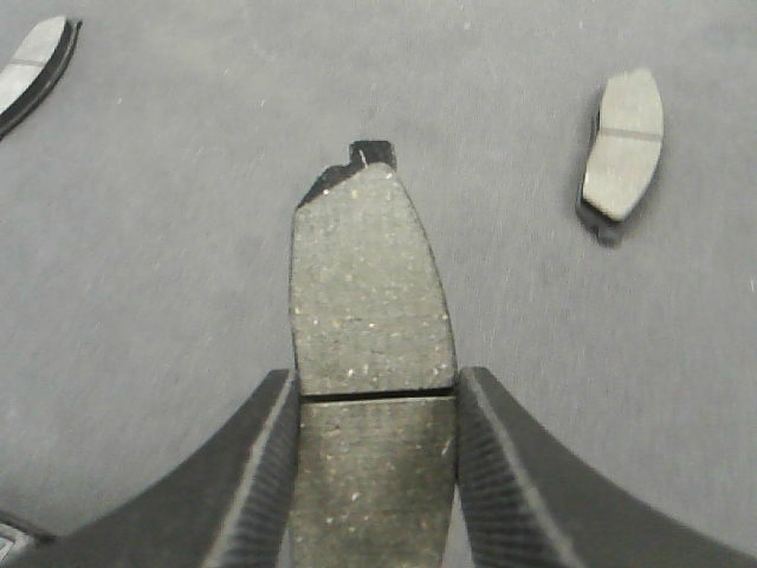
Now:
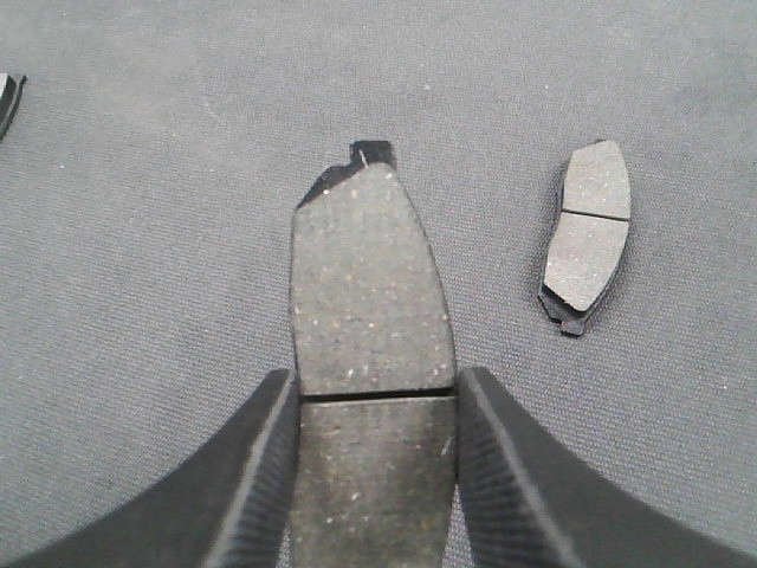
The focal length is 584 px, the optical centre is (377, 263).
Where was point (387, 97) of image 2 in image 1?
[428, 36]
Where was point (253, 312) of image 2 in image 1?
hidden
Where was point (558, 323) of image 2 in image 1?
[596, 231]
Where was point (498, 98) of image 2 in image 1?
[535, 35]
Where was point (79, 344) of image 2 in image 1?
[145, 257]
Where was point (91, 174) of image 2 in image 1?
[148, 107]
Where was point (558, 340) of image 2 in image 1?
[596, 245]
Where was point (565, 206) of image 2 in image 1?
[602, 127]
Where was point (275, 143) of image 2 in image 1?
[321, 78]
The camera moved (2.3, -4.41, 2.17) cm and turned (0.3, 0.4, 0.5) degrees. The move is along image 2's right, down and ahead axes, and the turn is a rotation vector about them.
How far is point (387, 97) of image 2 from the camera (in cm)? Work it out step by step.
Same point in image 1: (428, 36)
Lens distortion: small
With the camera's turn undone = (428, 36) rotated by (-0.3, -0.4, -0.5) degrees = (422, 39)
Parallax in y = 39 - 97 = -58 px
Pixels from centre = 39 - 263 = -224 px
Depth = (focal length * move down - pixels from centre * move ahead) / parallax = (584 * (-4.41) - (-224) * 2.17) / (-58) = (-2575.44 - (-486.08)) / (-58) = -2089.36 / (-58) = 36.0 cm
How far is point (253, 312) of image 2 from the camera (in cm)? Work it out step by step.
Same point in image 1: hidden, so can't triangulate
Depth by eye ≈ 31.0 cm
